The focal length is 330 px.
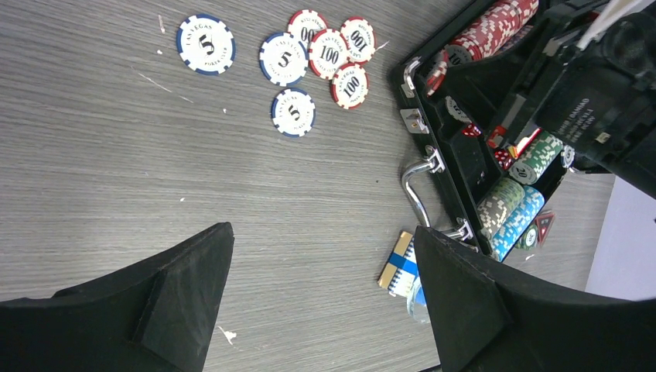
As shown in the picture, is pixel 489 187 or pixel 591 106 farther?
pixel 489 187

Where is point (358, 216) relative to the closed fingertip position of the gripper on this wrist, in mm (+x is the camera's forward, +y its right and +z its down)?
(189, 34, 12)

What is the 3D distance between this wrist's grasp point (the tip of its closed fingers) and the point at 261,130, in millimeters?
144

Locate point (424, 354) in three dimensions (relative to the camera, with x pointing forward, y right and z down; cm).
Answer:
(44.5, 12.9, 22.4)

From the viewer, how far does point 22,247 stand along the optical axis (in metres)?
0.202

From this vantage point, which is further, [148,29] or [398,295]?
[398,295]

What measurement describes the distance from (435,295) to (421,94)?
228 millimetres

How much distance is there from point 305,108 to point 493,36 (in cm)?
20.2

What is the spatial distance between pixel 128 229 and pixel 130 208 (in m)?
0.015

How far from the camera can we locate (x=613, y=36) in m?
0.211

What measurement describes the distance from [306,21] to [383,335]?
0.344 meters

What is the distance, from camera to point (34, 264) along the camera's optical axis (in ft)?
0.678

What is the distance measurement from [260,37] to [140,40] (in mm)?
82

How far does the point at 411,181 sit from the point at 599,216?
1.856 ft

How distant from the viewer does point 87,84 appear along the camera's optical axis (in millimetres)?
204

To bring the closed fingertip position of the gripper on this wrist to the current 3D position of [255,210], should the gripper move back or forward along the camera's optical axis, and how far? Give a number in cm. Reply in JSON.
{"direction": "forward", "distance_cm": 12.9}

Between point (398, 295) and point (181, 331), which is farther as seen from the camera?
point (398, 295)

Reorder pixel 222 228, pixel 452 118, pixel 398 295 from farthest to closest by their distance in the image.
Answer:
1. pixel 398 295
2. pixel 452 118
3. pixel 222 228

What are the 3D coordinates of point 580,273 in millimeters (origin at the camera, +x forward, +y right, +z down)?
(687, 525, 181)

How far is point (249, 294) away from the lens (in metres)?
0.290

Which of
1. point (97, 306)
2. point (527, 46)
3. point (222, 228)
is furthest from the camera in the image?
point (527, 46)

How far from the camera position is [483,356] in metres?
0.083

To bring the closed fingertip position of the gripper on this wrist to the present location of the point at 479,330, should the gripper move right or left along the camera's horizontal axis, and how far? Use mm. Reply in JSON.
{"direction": "right", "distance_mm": 42}

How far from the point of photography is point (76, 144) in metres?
0.207

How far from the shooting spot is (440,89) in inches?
12.45

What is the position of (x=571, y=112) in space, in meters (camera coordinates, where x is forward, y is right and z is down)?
(0.221, 0.163, -0.049)

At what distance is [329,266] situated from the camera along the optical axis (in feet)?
1.086
